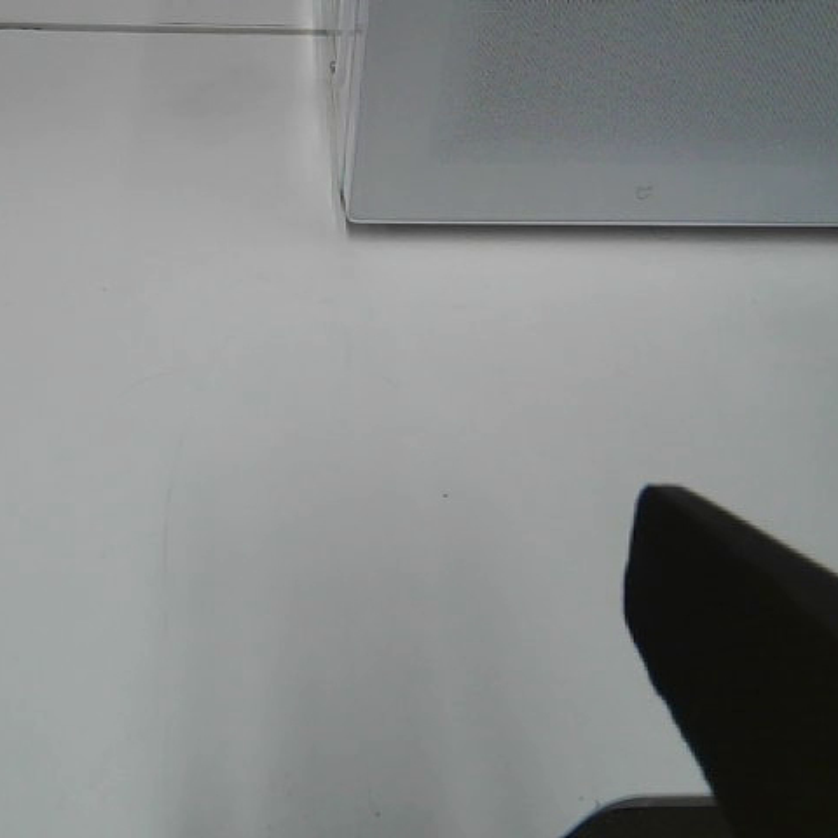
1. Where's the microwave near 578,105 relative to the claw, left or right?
Right.
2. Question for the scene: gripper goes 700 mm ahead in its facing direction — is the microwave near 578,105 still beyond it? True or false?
False.
